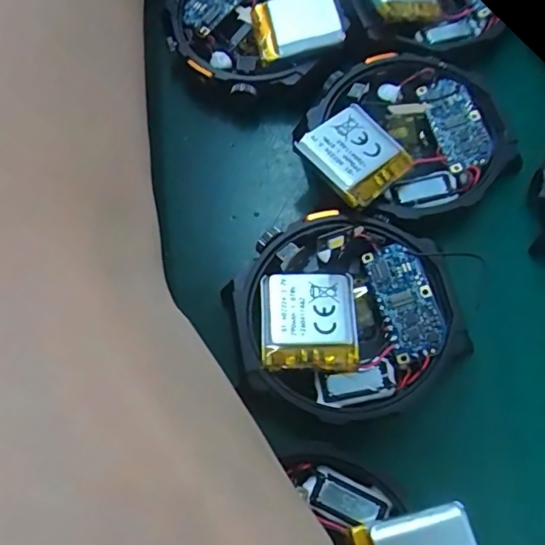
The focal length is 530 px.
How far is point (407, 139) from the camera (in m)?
0.13
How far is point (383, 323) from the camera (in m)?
0.12
